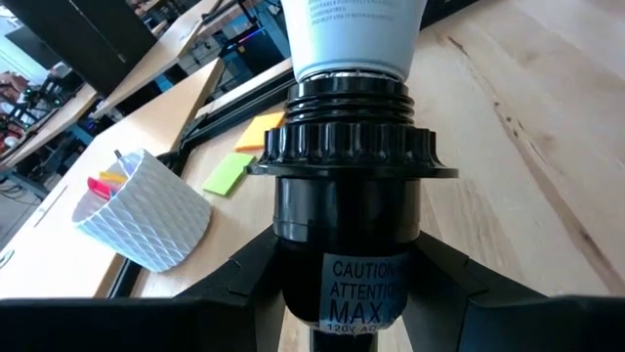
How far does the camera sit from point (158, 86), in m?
I'd estimate 2.128 m.
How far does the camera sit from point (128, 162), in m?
I'd estimate 0.399 m.
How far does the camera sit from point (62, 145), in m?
I'd estimate 3.064 m.
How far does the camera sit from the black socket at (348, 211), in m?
I'd estimate 0.072 m.
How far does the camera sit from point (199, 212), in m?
I'd estimate 0.421 m.
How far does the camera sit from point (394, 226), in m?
I'd estimate 0.074 m.
